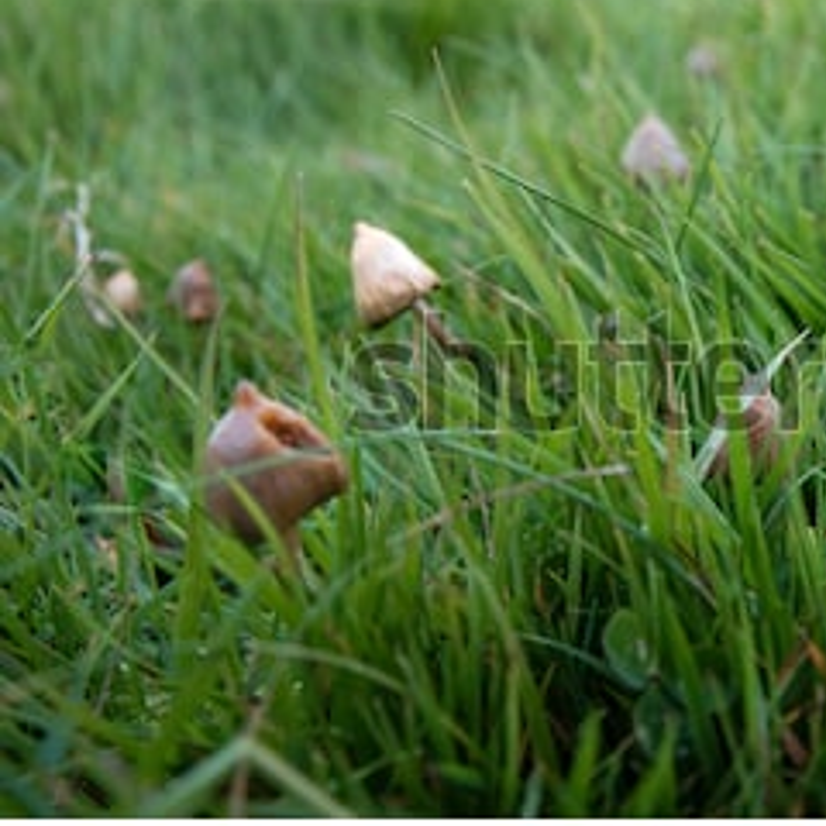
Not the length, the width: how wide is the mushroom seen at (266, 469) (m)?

0.012 m

